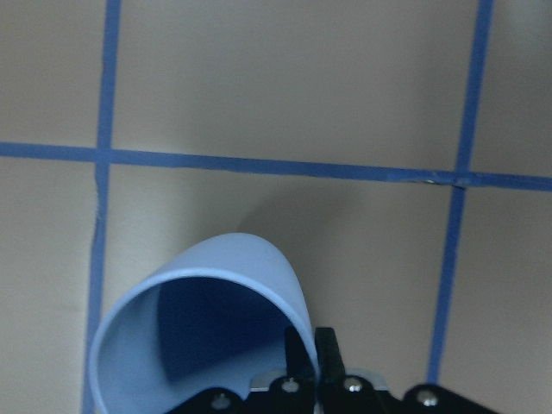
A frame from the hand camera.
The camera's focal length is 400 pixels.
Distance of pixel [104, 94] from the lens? Around 26.3 centimeters
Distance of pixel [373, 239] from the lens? Around 27.9 centimeters
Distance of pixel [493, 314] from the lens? Around 28.8 centimeters
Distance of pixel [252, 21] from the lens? Around 25.9 centimeters
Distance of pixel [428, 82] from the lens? Around 26.8 centimeters
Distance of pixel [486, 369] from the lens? Around 29.2 centimeters
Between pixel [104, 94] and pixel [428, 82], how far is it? Around 21.3 centimeters
